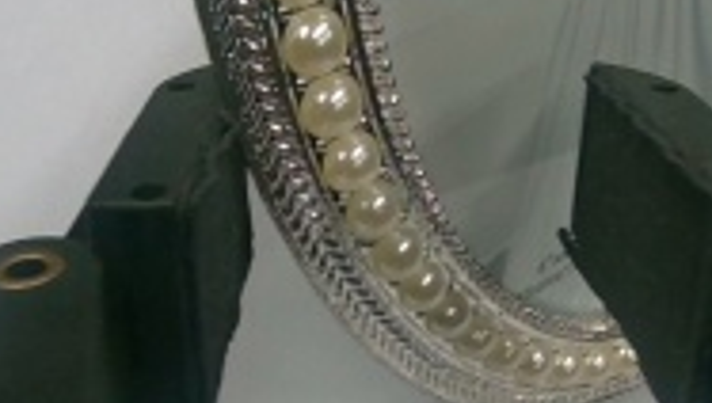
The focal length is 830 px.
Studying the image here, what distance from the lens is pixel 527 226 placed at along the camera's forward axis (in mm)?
109

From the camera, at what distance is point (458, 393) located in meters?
0.112

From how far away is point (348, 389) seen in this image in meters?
0.161

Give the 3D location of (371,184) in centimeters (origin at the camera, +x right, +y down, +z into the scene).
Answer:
(0.2, -0.2, 8.9)

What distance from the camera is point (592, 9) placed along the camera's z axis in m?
0.109

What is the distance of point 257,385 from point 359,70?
93 millimetres

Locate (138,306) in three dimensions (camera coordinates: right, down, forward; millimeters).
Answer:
(-20, 10, 76)

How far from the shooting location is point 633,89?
0.315ft

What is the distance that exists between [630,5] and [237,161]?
6.1 cm

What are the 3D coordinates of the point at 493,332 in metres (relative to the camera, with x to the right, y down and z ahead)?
(0.018, 0.017, 0.107)

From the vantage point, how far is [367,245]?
0.303ft

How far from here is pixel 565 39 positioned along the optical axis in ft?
0.353

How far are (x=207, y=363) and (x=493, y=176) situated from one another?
0.044 meters

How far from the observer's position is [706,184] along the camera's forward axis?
7.8 centimetres

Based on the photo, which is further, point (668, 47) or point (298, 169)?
point (668, 47)

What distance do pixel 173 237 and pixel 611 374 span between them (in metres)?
0.081

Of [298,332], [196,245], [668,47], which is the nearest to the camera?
[196,245]

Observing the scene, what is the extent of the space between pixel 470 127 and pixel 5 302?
57 millimetres

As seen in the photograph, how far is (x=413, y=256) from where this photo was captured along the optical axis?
0.095 meters

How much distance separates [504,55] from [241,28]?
38mm

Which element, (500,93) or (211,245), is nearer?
(211,245)

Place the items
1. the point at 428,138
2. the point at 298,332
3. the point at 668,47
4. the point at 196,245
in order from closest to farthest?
the point at 196,245 → the point at 428,138 → the point at 668,47 → the point at 298,332

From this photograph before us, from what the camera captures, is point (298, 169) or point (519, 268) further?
point (519, 268)
